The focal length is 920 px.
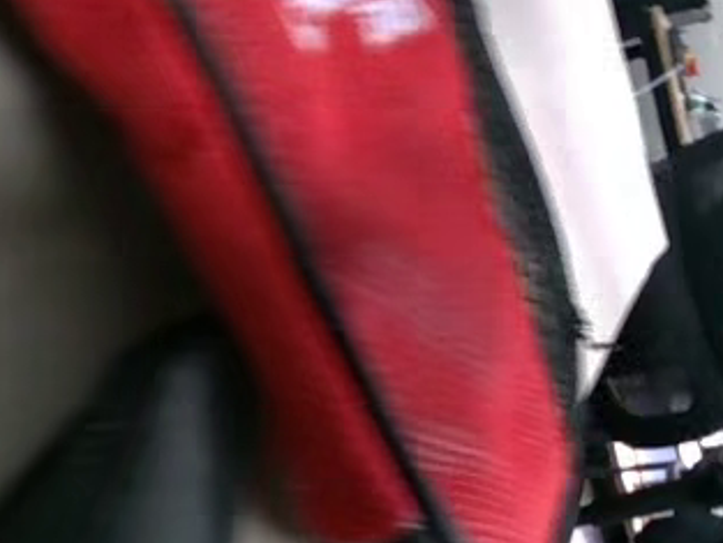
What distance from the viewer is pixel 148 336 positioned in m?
0.093

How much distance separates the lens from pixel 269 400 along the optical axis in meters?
0.095

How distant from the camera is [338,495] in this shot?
9.7cm

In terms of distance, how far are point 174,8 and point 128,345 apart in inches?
1.31

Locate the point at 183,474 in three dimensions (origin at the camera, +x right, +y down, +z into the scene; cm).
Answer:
(-1.5, 1.8, 8.1)

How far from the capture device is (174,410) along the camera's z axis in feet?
0.271

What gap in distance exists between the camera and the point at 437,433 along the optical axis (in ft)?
0.346

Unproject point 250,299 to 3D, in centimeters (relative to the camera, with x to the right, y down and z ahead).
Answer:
(-1.1, 0.3, 9.0)

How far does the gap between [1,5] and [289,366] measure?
4.4cm

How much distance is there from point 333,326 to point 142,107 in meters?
0.028

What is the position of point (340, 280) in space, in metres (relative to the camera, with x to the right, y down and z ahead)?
(-0.002, 0.001, 0.094)

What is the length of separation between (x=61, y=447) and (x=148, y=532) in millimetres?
13

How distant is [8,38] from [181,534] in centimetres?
4.9

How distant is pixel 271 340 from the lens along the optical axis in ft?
0.298

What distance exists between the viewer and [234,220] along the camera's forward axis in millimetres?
87

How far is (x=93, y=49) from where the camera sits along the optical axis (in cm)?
8.4

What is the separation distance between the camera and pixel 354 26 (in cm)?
11.5
